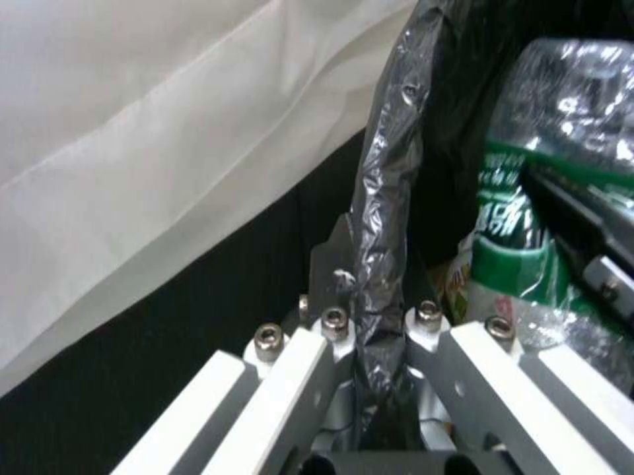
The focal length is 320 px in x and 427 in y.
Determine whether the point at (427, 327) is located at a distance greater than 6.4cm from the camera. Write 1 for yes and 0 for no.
1
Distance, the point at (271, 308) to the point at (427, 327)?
13.0cm
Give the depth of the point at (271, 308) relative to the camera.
20.7cm
